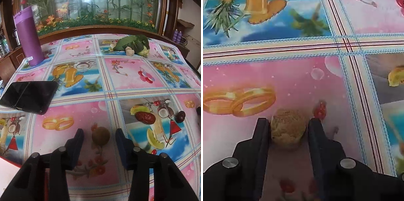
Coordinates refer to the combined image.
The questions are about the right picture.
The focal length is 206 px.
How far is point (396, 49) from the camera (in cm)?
16.6
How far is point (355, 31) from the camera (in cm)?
17.8
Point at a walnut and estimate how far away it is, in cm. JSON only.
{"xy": [288, 127], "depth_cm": 11.8}
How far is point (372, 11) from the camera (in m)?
0.20
